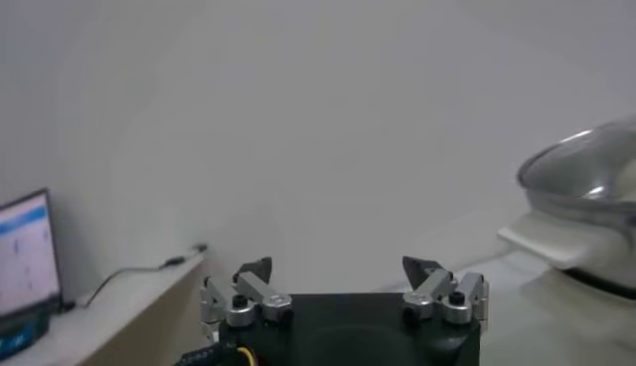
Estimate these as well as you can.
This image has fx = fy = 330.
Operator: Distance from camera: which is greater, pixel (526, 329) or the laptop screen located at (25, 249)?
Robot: laptop screen located at (25, 249)
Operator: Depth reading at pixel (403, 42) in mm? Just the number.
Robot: 580
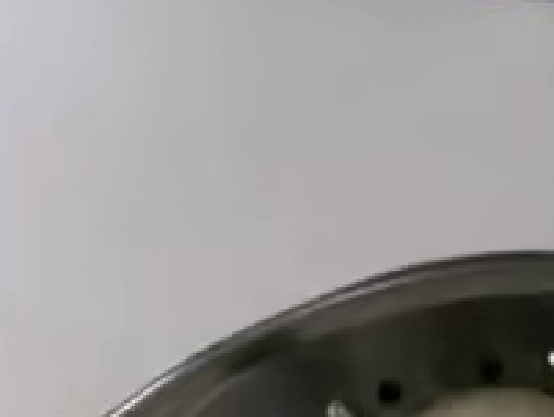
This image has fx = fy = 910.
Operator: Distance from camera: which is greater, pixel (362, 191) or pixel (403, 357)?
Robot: pixel (362, 191)
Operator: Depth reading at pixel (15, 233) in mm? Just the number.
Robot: 419
